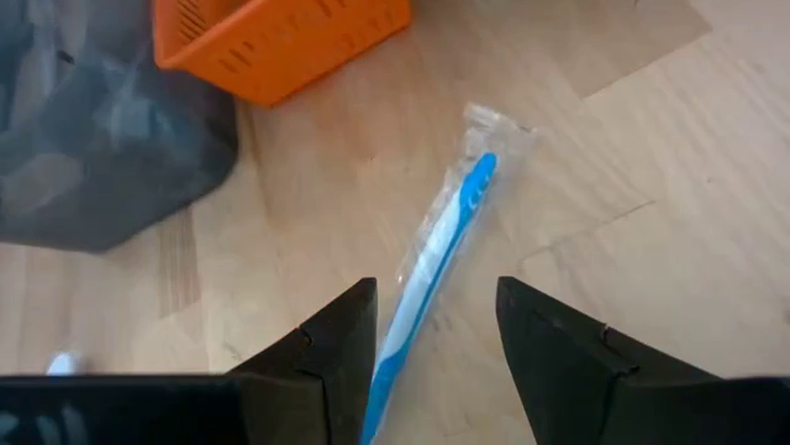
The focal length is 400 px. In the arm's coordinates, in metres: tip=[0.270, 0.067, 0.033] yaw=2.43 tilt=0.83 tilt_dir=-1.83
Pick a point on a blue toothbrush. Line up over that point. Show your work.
Blue toothbrush: pixel (435, 267)
Going straight down, the gripper lands at: (471, 310)
Offset right in the image ≈ -0.010 m
Offset up in the image ≈ 0.015 m
Image right, in the arm's axes = (cos(yaw), sin(yaw)) = (cos(2.43), sin(2.43)) = (-0.757, 0.653)
Image up, in the arm's axes = (-sin(yaw), cos(yaw)) = (-0.653, -0.757)
Move = offset right × image right + offset up × image up = -0.010 × (-0.757, 0.653) + 0.015 × (-0.653, -0.757) = (-0.002, -0.018) m
New position = tip + move = (0.270, 0.067) + (-0.002, -0.018) = (0.268, 0.049) m
Length of the move = √((-0.002)² + (-0.018)²) = 0.018 m
Already lined up (within 0.02 m)? 0.018 < 0.02, so yes
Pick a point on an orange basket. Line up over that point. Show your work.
Orange basket: pixel (278, 36)
Going straight down, the gripper lands at: (471, 310)
Offset right in the image ≈ -0.061 m
Offset up in the image ≈ 0.109 m
Image right, in the arm's axes = (cos(yaw), sin(yaw)) = (cos(2.43), sin(2.43)) = (-0.757, 0.653)
Image up, in the arm's axes = (-sin(yaw), cos(yaw)) = (-0.653, -0.757)
Move = offset right × image right + offset up × image up = -0.061 × (-0.757, 0.653) + 0.109 × (-0.653, -0.757) = (-0.025, -0.122) m
New position = tip + move = (0.270, 0.067) + (-0.025, -0.122) = (0.245, -0.055) m
Length of the move = √((-0.025)² + (-0.122)²) = 0.125 m
Already lined up (within 0.02 m)? 0.125 ≥ 0.02, so no
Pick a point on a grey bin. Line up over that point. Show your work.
Grey bin: pixel (85, 136)
Going straight down, the gripper lands at: (471, 310)
Offset right in the image ≈ -0.126 m
Offset up in the image ≈ 0.063 m
Image right, in the arm's axes = (cos(yaw), sin(yaw)) = (cos(2.43), sin(2.43)) = (-0.757, 0.653)
Image up, in the arm's axes = (-sin(yaw), cos(yaw)) = (-0.653, -0.757)
Move = offset right × image right + offset up × image up = -0.126 × (-0.757, 0.653) + 0.063 × (-0.653, -0.757) = (0.054, -0.130) m
New position = tip + move = (0.270, 0.067) + (0.054, -0.130) = (0.324, -0.063) m
Length of the move = √(0.054² + (-0.130)²) = 0.141 m
Already lined up (within 0.02 m)? 0.141 ≥ 0.02, so no
